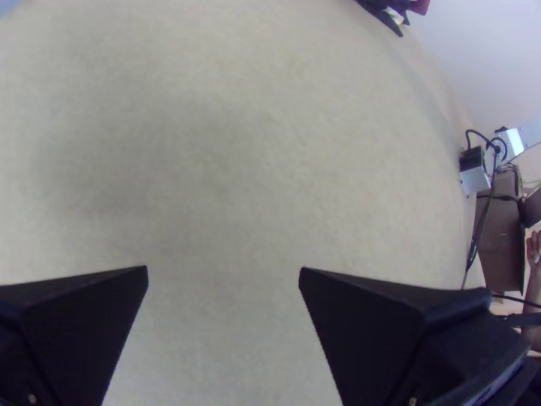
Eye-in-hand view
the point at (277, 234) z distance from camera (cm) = 21
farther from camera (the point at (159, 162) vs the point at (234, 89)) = point at (234, 89)
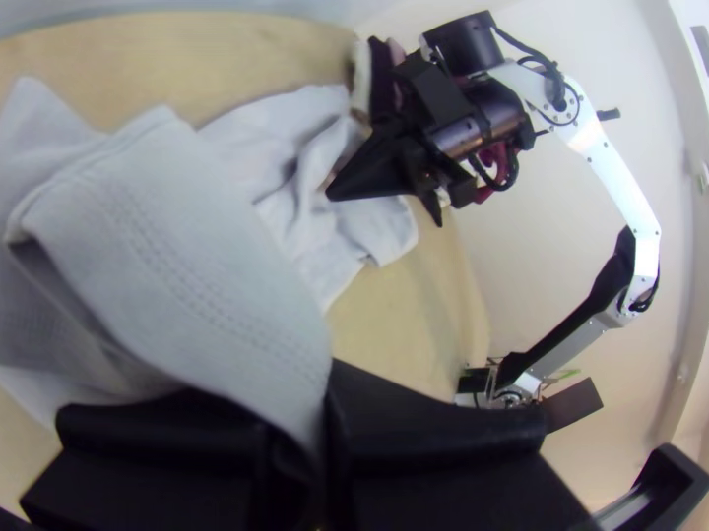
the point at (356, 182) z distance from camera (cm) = 29
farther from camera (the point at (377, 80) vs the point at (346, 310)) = point at (377, 80)
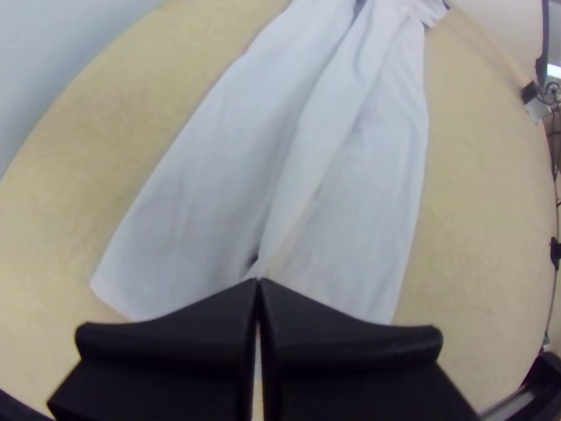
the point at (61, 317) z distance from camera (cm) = 15
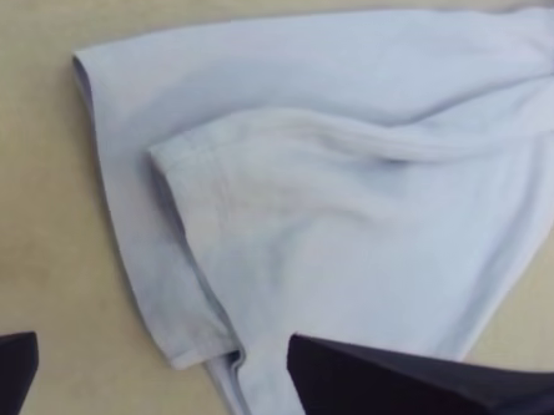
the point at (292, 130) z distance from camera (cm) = 16
